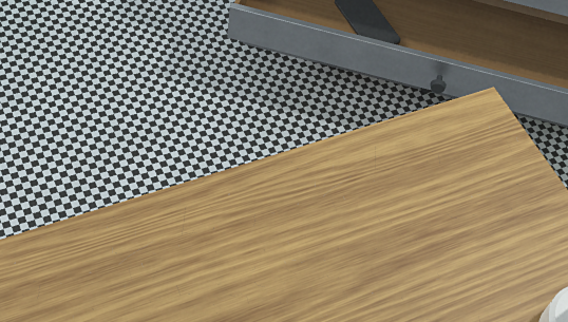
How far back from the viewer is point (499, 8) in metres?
1.759

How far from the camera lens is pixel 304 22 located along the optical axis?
1577mm

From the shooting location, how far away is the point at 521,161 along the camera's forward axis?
2.903 ft

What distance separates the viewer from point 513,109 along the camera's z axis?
160.9cm

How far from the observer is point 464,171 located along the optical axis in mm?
870
